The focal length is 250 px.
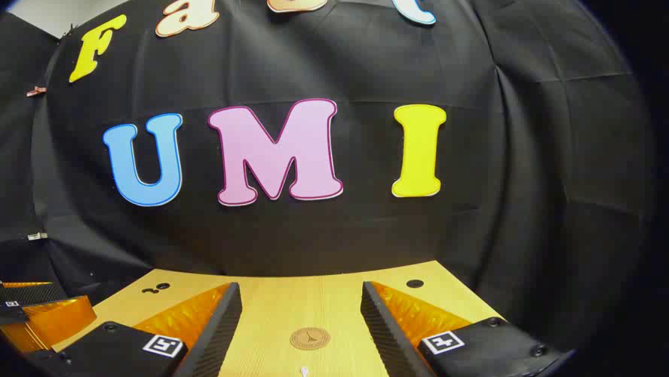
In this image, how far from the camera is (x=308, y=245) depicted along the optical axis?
721 millimetres

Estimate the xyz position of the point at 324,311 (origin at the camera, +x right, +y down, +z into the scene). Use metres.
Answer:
(-0.011, 0.354, 0.546)

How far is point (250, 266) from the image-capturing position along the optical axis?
0.728 meters

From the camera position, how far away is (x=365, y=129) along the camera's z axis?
65.1 centimetres

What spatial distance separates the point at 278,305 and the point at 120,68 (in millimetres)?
989

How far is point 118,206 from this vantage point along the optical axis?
0.596 metres

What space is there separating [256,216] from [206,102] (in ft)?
1.327

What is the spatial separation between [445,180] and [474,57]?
1.686 ft

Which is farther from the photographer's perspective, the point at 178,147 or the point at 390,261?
the point at 390,261

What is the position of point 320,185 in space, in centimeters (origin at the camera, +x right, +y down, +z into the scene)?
(-3.7, -0.9, 67.5)

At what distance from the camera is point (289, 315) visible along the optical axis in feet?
1.736

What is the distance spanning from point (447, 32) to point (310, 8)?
0.477 metres

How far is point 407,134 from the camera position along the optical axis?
66.0cm

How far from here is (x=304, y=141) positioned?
637 millimetres

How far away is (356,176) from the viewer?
0.680 meters

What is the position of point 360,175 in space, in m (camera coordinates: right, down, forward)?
(0.075, -0.040, 0.681)

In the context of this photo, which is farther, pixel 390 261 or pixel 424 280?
pixel 390 261

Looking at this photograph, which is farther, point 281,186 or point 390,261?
point 390,261

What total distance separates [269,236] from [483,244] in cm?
73.6

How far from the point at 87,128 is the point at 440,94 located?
3.929ft

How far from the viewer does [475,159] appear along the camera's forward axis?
694 mm
